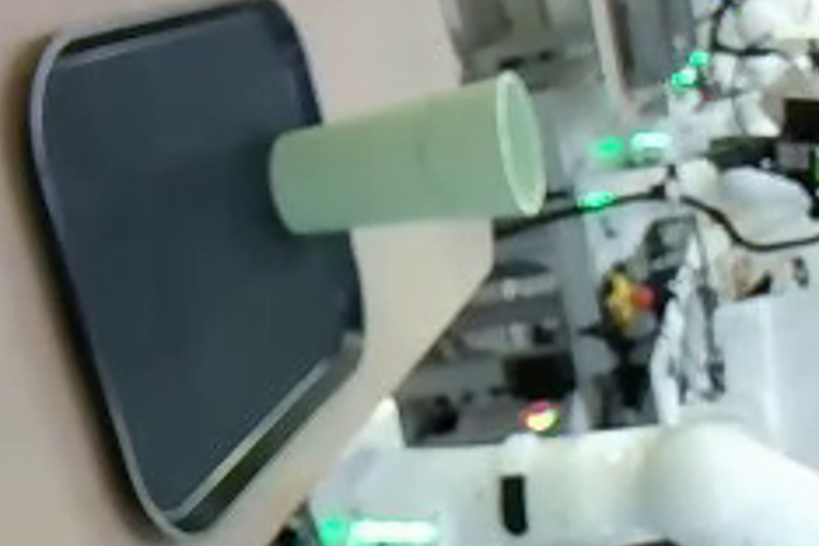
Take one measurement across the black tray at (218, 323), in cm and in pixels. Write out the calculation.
Actual span: about 25.8 cm
Edges: (148, 23), (255, 469)
Span in the image = sqrt((255 - 148)^2 + (469 - 23)^2) = 459 px
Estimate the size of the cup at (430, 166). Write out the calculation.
Actual span: about 17.0 cm
Edges: (279, 208), (539, 137)
Span in the image = sqrt((539 - 279)^2 + (208 - 137)^2) = 270 px
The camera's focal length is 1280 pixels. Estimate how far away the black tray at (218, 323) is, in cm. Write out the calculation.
Depth = focal length * actual span / span in the image = 1280 * 25.8 / 459 = 71.9 cm
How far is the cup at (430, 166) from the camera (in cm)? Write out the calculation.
Depth = focal length * actual span / span in the image = 1280 * 17.0 / 270 = 80.6 cm
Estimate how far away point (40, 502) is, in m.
0.542
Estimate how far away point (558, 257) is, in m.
2.533
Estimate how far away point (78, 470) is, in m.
0.570
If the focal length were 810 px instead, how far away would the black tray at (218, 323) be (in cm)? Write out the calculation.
Depth = focal length * actual span / span in the image = 810 * 25.8 / 459 = 45.5 cm
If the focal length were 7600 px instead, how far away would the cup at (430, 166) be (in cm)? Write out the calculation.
Depth = focal length * actual span / span in the image = 7600 * 17.0 / 270 = 478.5 cm
